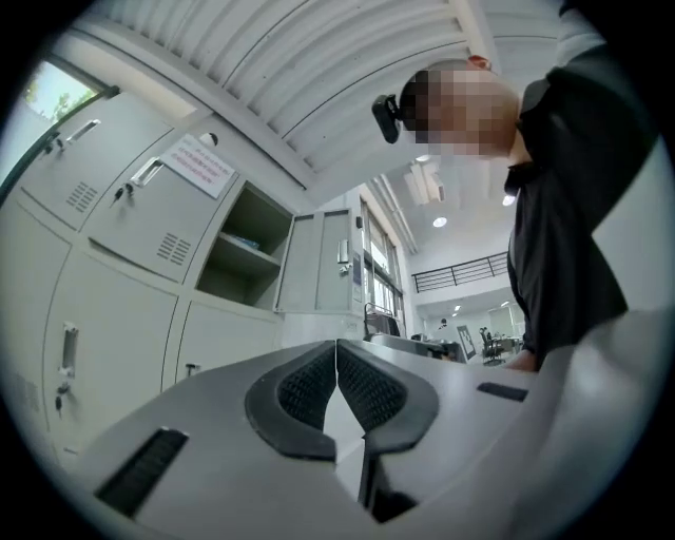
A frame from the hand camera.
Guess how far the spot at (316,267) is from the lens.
The distance from the camera to the spot at (316,267) comes out to 0.540m.
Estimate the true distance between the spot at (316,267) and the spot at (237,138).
The segment joining the spot at (316,267) and the spot at (237,138) has a length of 1.347m.
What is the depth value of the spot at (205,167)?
The distance from the camera to the spot at (205,167) is 0.361m.
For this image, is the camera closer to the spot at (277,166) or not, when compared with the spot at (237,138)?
no
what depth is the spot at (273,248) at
In this image, the depth of the spot at (273,248) is roughly 0.765m.
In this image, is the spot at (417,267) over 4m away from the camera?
yes
